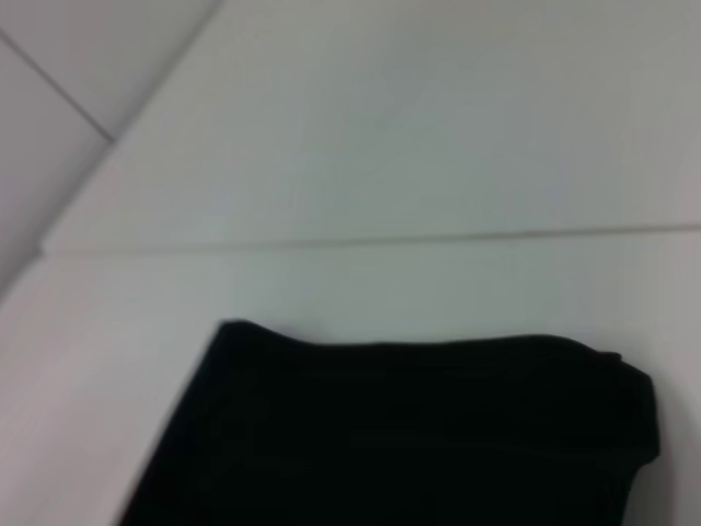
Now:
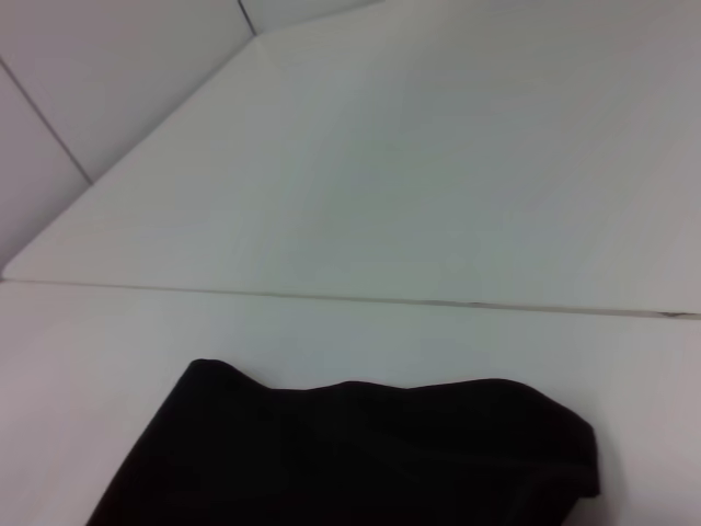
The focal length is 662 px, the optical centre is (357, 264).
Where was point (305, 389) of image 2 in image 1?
[336, 350]
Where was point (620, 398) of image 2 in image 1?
[679, 340]
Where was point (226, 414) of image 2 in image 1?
[259, 382]
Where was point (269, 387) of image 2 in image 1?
[301, 350]
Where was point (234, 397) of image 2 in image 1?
[266, 363]
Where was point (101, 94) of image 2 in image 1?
[108, 48]
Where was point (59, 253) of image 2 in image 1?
[88, 221]
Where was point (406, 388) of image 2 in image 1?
[442, 343]
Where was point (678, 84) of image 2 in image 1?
out of view
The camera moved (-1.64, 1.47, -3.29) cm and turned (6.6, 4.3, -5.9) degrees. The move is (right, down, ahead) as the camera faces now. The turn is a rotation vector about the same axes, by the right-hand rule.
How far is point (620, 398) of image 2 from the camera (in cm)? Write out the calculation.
Match in image 1: (679, 340)
Lens distortion: small
Corrected for the turn = (679, 340) rotated by (-6.6, -4.3, 5.9) degrees = (613, 445)
Disparity in y = 445 - 398 = 47 px
Pixels from centre = 445 - 264 = 181 px
Depth = (focal length · move down - pixels from centre · move ahead) / disparity = (662 · 1.47 - 181 · (-3.29)) / 47 = (973.14 - (-595.49)) / 47 = 1568.63 / 47 = 33.4 cm
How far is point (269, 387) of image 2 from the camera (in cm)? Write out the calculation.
Match in image 1: (301, 350)
Lens distortion: small
Corrected for the turn = (301, 350) rotated by (-6.6, -4.3, 5.9) degrees = (236, 421)
Disparity in y = 421 - 387 = 34 px
Pixels from centre = 421 - 264 = 157 px
Depth = (focal length · move down - pixels from centre · move ahead) / disparity = (662 · 1.47 - 157 · (-3.29)) / 34 = (973.14 - (-516.53)) / 34 = 1489.67 / 34 = 43.8 cm
